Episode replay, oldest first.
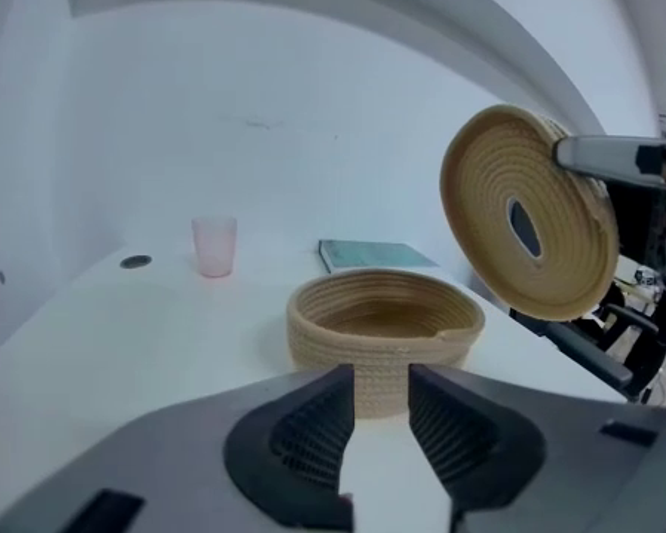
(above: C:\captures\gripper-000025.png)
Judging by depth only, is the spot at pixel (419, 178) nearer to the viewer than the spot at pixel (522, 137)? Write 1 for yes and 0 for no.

0

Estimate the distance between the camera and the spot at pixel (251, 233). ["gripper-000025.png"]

528 mm

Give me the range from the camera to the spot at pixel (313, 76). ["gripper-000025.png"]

409 mm

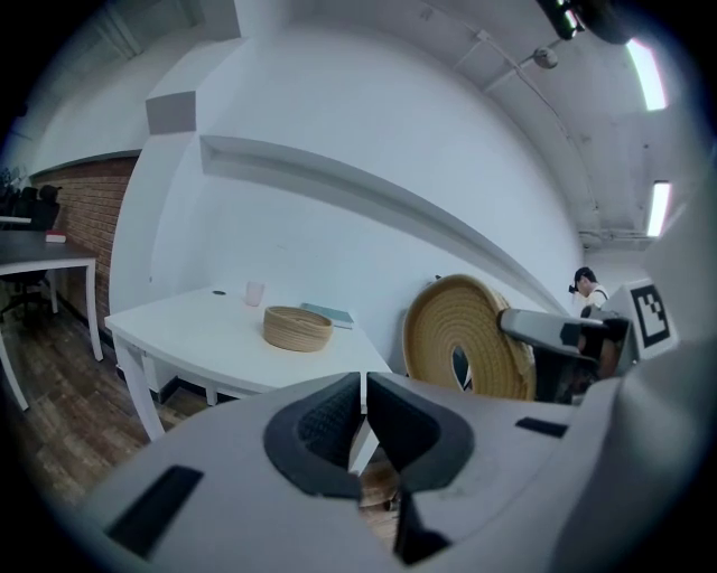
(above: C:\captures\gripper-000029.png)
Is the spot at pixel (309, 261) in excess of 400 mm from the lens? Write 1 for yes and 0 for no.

1

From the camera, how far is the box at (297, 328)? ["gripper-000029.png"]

436 mm

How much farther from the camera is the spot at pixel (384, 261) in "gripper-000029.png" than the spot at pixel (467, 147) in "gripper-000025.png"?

770 mm

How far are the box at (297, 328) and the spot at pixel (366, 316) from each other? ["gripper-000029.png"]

567 mm

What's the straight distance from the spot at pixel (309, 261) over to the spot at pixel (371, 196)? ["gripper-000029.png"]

498 mm

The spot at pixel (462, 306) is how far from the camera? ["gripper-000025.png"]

237 mm

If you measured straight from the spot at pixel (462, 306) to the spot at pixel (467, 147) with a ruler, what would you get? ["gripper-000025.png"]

182 mm

